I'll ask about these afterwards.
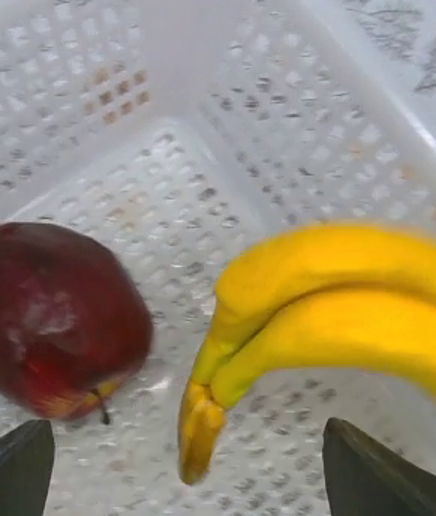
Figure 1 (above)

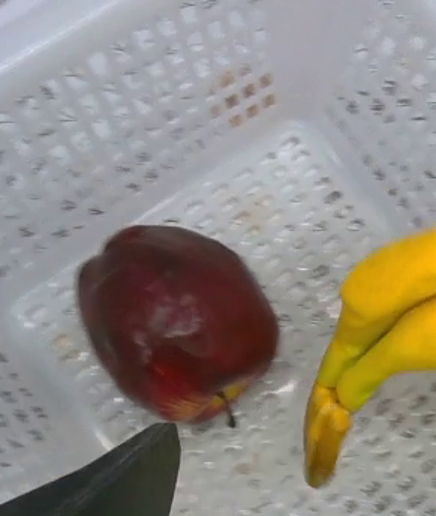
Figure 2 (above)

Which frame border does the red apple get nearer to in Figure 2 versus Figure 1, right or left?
Right.
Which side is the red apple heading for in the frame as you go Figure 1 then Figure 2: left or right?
Right.
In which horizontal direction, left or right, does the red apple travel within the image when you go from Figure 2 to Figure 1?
Left.
